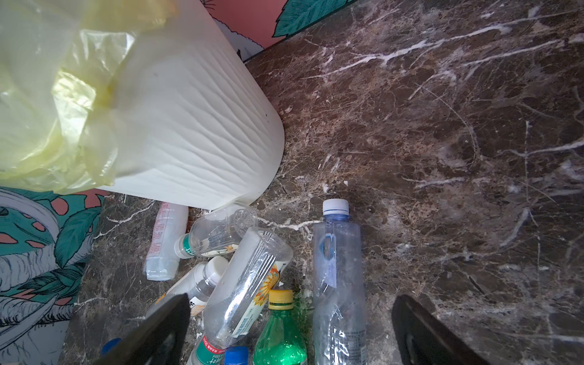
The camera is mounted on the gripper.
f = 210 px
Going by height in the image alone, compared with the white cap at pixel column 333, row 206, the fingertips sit lower.
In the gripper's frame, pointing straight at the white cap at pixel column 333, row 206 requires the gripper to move down.
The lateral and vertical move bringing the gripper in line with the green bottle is 1 cm to the left and 16 cm down.
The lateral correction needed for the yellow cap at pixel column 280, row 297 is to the left.
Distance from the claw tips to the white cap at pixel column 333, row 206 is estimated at 16 cm.
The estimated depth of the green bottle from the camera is 22 cm.
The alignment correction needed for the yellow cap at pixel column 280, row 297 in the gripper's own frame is 1 cm to the left and 13 cm down.
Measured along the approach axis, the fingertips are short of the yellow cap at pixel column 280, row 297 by 10 cm.
